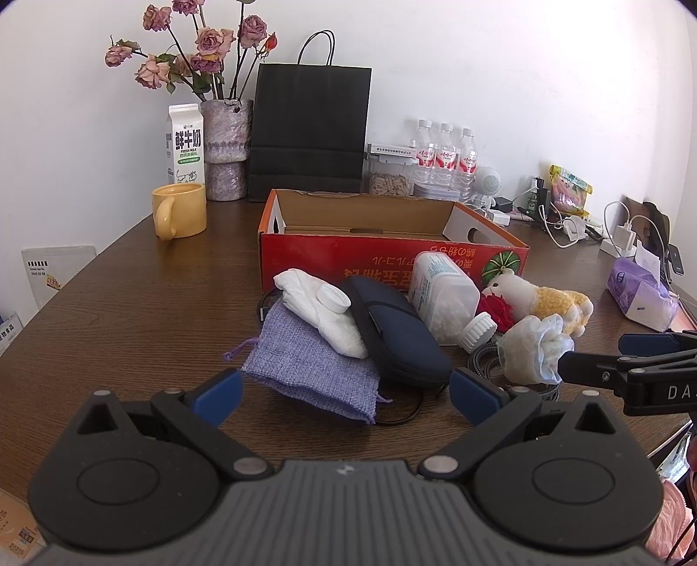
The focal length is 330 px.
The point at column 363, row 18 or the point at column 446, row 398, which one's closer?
the point at column 446, row 398
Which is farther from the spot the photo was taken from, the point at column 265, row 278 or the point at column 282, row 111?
The point at column 282, row 111 is more distant.
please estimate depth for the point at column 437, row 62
Somewhere near 67.8 cm.
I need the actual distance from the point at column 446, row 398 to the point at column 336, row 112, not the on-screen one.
About 62.8 cm.
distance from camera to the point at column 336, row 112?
I'd estimate 63.7 cm.
